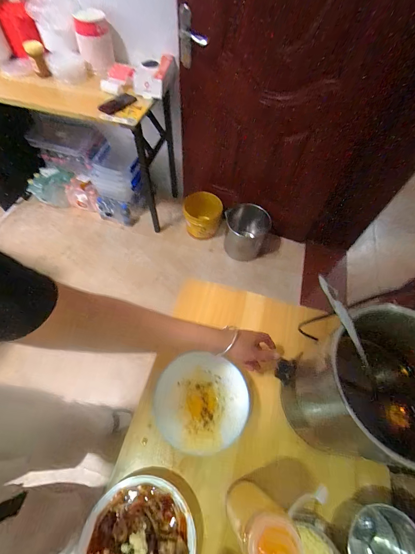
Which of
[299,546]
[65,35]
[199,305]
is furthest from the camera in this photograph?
[65,35]

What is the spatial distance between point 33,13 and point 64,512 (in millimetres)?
1804

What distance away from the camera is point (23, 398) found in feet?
1.868

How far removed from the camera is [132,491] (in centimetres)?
42.2

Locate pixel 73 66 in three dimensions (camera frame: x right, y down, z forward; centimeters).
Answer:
(-60.0, -93.9, 116.4)

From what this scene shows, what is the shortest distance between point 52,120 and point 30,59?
14.23 inches

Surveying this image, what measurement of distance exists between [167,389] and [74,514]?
0.585 m

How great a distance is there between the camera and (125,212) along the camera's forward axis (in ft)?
5.216

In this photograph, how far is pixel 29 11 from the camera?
1083 mm

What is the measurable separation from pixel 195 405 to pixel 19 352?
116.2 cm

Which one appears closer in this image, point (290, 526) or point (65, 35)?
point (290, 526)

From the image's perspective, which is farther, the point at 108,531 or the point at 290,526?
the point at 108,531

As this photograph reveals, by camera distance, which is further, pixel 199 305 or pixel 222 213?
pixel 222 213

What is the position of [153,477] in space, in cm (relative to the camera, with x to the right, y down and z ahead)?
(-9.0, 33.4, 43.3)

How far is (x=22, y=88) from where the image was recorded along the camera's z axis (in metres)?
1.166

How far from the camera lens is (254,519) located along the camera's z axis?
0.301m

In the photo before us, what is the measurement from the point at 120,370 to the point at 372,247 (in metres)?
1.729

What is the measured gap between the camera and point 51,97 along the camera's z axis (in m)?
1.180

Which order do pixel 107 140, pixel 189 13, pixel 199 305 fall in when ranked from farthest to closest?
pixel 107 140 > pixel 189 13 > pixel 199 305

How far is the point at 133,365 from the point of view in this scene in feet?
4.319

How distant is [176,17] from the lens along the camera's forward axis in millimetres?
1010

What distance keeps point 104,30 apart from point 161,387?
141.8 cm

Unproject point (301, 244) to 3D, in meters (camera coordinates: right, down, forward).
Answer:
(0.577, -0.198, 1.597)
